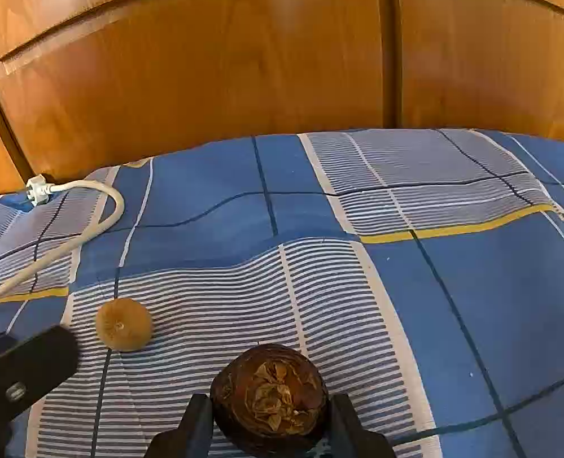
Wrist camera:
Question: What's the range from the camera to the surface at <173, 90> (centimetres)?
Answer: 28.8 centimeters from the camera.

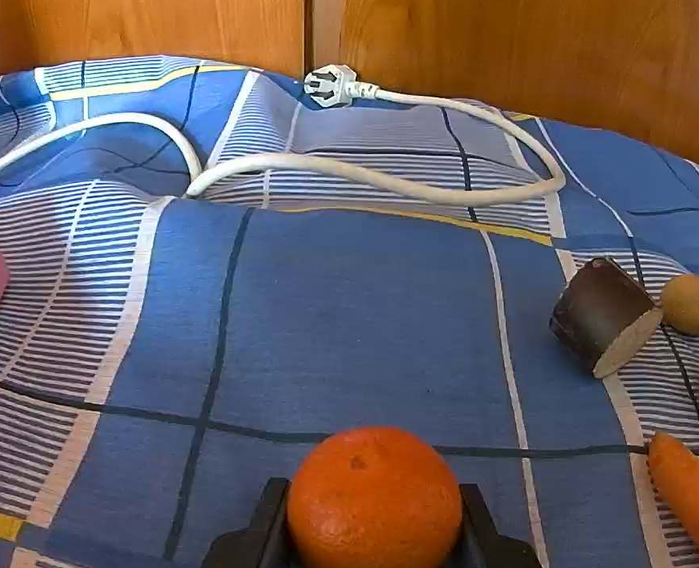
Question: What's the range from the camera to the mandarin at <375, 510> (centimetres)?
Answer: 8.6 centimeters from the camera.

